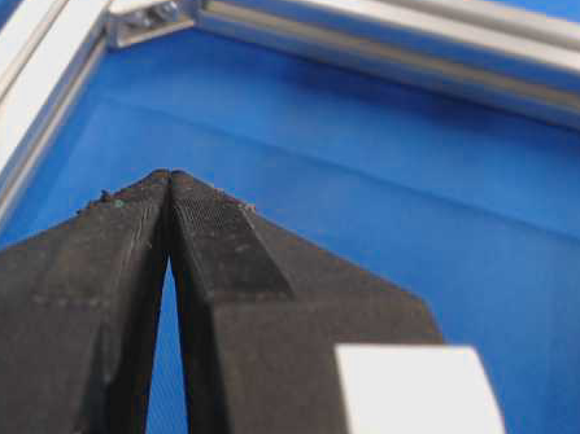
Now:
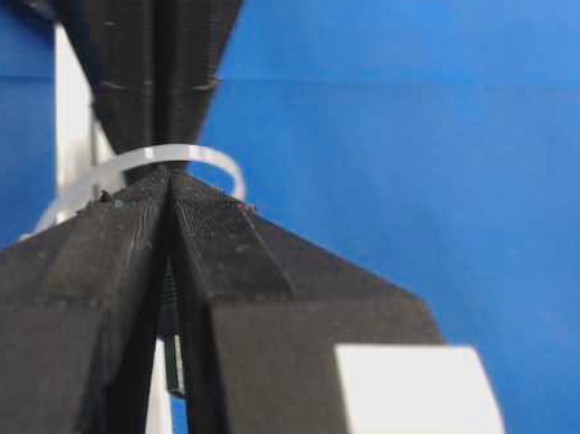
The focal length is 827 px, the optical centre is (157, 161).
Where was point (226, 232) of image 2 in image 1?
on the gripper
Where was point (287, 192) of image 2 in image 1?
out of view
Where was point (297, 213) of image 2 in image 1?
out of view
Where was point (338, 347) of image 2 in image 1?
on the gripper
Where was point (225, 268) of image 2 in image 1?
on the gripper
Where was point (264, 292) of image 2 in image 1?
on the gripper
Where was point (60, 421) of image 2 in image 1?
on the gripper
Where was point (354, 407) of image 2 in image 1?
on the gripper
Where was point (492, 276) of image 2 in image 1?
out of view
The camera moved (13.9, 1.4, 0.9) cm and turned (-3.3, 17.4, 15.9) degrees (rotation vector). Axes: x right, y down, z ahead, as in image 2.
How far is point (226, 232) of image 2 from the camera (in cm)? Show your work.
Same point in image 1: it moves with the camera, so can't triangulate
Depth ~ 10.7 cm
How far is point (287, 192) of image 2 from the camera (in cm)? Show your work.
Same point in image 1: out of view, so can't triangulate
Depth ~ 29.3 cm
